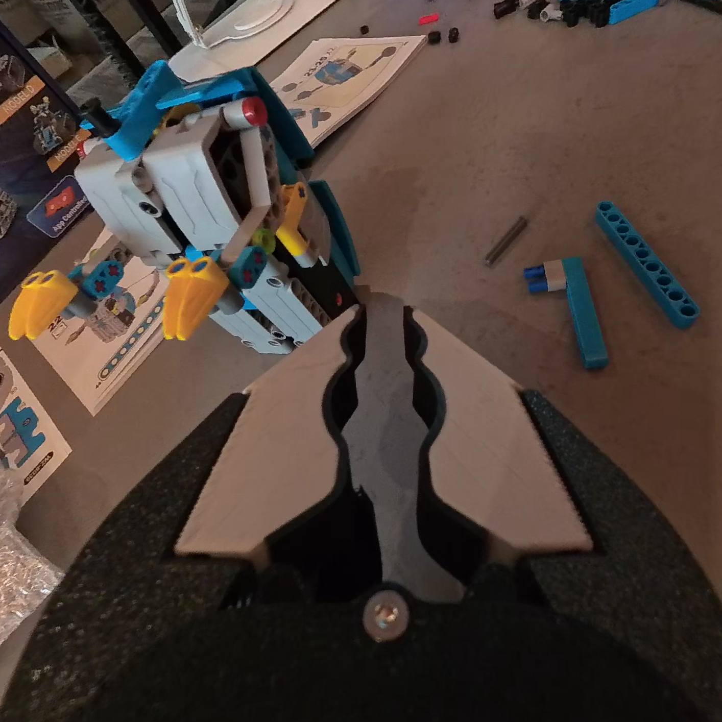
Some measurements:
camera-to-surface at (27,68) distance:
0.33 m
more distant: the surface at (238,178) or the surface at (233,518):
The surface at (238,178)
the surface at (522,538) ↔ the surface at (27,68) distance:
0.45 m
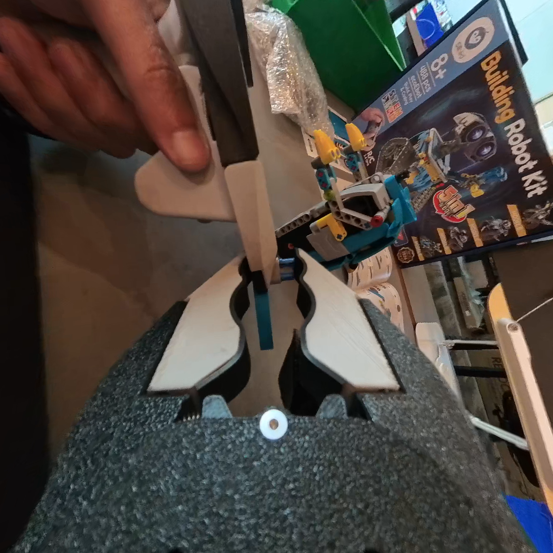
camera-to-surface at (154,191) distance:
0.10 m
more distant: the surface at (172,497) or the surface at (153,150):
The surface at (153,150)
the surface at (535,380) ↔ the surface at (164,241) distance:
0.49 m
